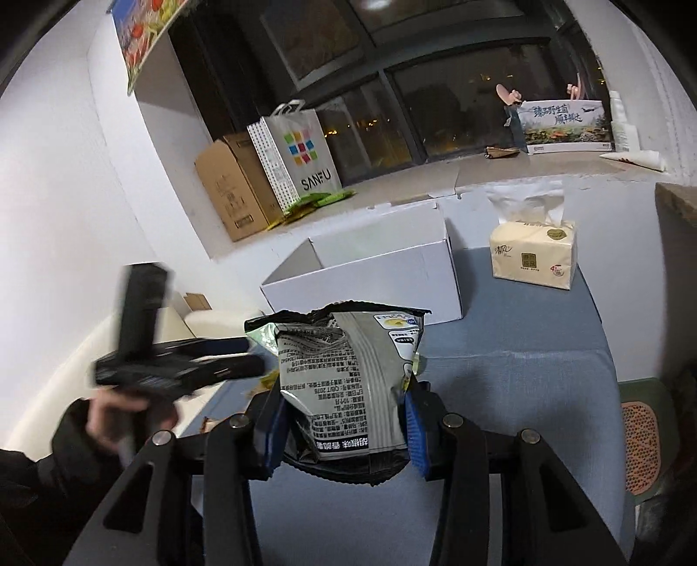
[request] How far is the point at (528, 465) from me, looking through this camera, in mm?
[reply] around 49 millimeters
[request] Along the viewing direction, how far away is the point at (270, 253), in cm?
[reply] around 77.6 centimeters
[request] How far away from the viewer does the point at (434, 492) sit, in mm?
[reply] around 173 millimeters
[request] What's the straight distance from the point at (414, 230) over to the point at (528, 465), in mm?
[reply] around 479 millimeters
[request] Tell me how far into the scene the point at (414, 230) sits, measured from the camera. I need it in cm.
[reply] around 48.6 centimeters
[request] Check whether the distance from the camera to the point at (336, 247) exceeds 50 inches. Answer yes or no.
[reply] no
